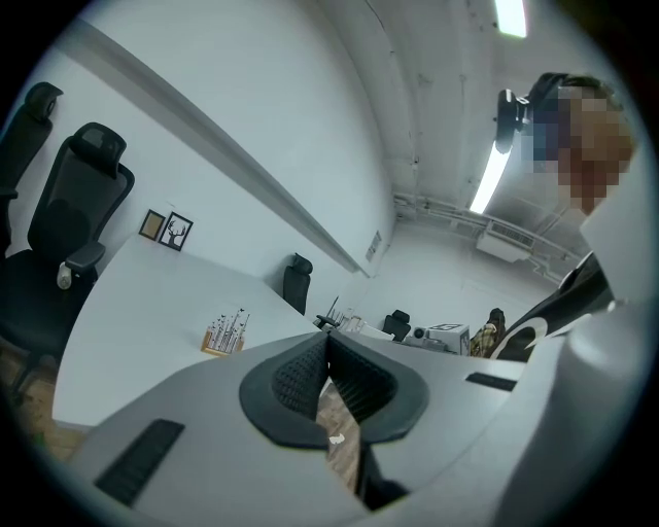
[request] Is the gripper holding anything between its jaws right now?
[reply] no, it's empty
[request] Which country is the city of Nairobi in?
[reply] Kenya
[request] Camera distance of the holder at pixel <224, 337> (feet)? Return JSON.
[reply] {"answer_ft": 1.1}
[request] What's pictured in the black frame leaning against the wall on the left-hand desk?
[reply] a deer head with antlers
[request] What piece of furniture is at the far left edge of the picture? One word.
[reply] chair
